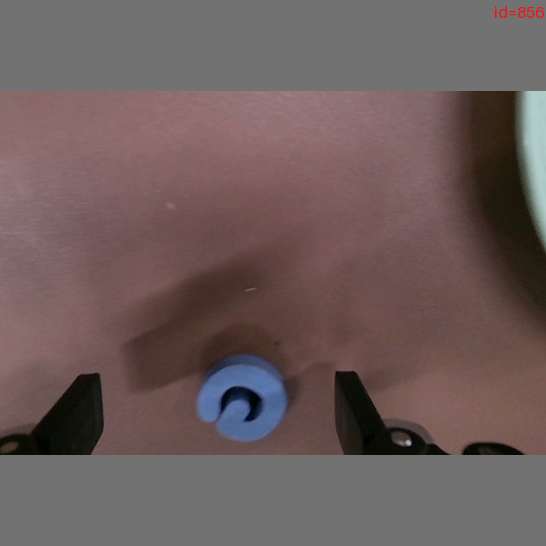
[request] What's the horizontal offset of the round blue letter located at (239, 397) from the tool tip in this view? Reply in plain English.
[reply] The sideways correction needed to align the end effector with the round blue letter located at (239, 397) is 0.8 centimeters right.
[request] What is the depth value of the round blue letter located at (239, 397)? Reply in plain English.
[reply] The photo places the round blue letter located at (239, 397) at a depth of 15.5 centimeters.
